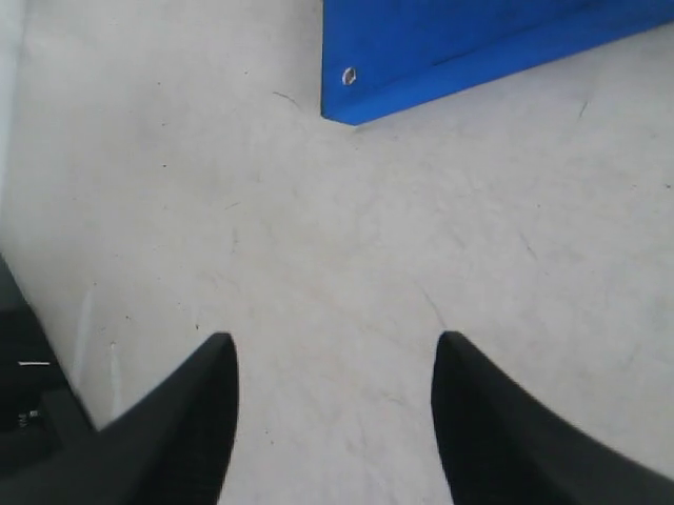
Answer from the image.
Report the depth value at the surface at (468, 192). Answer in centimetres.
It's roughly 19.6 cm from the lens.
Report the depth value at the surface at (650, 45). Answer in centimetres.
It's roughly 15.2 cm from the lens.
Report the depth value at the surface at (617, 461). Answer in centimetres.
It's roughly 7.0 cm from the lens.
